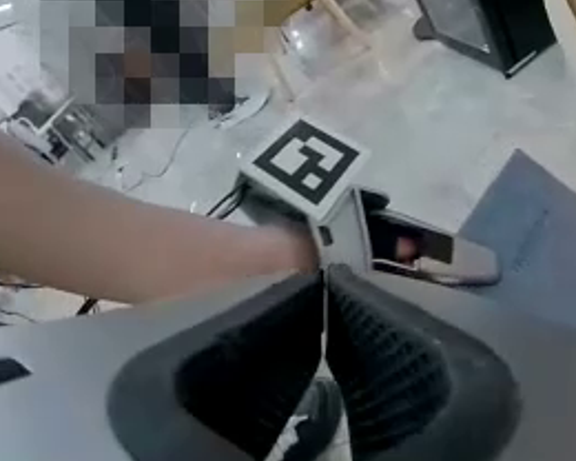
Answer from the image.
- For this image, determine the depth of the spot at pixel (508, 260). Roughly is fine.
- Around 0.23 metres.
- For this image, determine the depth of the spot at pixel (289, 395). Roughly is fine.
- Around 0.11 metres.
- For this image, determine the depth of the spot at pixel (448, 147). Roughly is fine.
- Around 0.73 metres.
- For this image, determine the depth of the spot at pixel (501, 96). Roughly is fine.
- Around 0.69 metres.
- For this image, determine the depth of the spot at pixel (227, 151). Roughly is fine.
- Around 1.63 metres.
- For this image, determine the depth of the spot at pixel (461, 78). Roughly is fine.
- Around 0.82 metres.
